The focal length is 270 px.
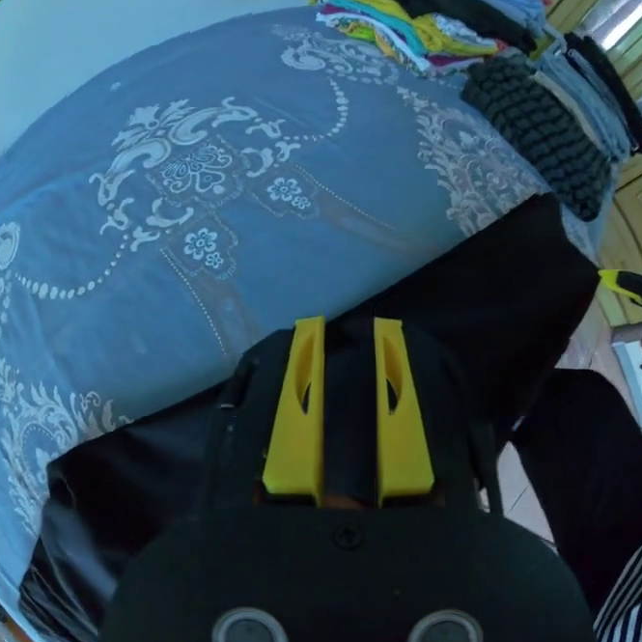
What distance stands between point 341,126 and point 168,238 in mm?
369

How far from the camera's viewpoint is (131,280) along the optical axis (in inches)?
13.39

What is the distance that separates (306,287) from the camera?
366 mm

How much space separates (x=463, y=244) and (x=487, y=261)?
47 mm

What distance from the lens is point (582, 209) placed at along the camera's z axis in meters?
0.446

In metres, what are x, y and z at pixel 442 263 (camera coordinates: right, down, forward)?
(0.181, -0.088, 0.375)

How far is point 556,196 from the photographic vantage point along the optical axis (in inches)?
19.58

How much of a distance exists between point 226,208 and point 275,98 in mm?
294

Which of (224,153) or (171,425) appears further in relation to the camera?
(224,153)

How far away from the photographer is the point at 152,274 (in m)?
0.345

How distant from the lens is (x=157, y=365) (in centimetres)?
32.0

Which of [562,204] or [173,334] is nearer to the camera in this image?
[173,334]

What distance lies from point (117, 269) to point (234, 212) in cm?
19.7

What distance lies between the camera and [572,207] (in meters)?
0.467

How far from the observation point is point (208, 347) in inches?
13.14

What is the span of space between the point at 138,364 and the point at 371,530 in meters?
0.372

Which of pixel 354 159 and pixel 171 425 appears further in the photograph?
pixel 354 159

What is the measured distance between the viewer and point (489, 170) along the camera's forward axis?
47.4cm

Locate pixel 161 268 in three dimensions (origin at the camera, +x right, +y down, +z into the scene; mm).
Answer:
(-227, -74, 349)

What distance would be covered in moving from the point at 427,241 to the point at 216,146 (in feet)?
1.313

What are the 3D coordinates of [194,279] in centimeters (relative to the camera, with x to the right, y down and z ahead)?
(-17.4, -5.7, 35.1)
